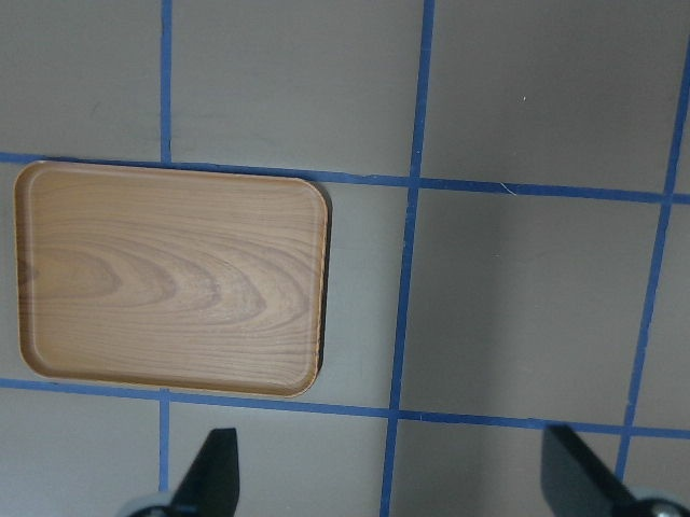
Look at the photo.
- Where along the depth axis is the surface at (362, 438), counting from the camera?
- 0.534 m
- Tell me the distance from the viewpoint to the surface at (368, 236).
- 0.498 m
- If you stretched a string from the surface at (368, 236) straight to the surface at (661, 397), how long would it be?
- 0.346 m
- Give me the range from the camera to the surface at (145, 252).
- 0.507 m
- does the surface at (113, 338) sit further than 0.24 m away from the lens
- yep
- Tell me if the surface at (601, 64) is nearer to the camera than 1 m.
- yep
